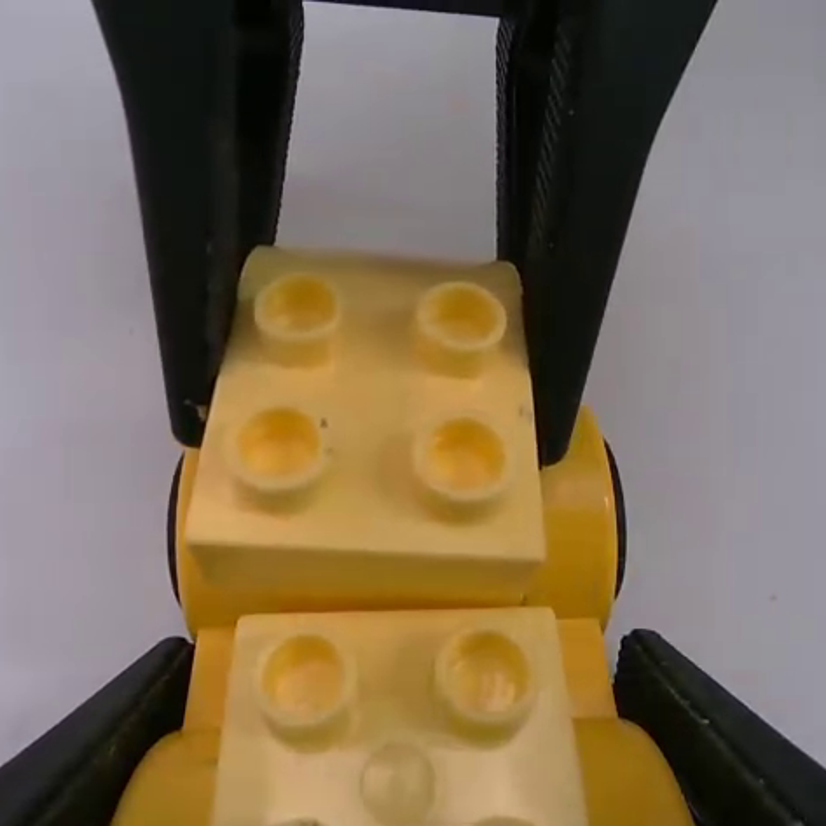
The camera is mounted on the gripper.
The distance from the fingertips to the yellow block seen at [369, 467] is 4.2 centimeters.
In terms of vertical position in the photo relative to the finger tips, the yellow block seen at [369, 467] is further up.
